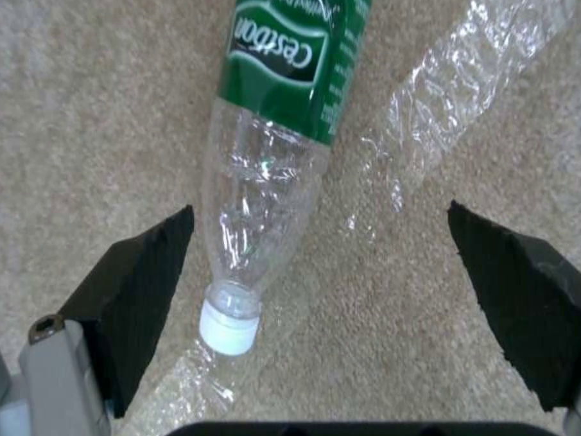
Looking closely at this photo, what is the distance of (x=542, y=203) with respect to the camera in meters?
0.174

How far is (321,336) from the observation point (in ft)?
0.641

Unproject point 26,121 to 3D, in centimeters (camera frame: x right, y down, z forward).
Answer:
(-16.6, -4.6, 19.7)

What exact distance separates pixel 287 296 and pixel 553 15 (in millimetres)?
188

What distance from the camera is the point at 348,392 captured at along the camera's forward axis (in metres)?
0.198

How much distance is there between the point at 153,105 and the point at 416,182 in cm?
16.0

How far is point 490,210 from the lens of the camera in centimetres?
17.7

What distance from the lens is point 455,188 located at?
177 mm

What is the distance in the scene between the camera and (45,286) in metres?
0.209

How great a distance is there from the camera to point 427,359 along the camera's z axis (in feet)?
0.625

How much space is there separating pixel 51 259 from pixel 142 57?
0.387ft

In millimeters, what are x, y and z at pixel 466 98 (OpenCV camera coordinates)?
(99, -51, 171)

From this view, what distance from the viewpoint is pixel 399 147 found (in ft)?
0.583

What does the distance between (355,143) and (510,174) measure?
0.089m

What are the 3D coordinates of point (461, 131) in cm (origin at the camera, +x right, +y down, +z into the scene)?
(9.7, -3.7, 17.4)

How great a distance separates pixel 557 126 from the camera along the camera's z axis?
0.553 feet

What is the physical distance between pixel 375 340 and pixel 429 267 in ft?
0.155

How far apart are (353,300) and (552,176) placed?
4.92 inches
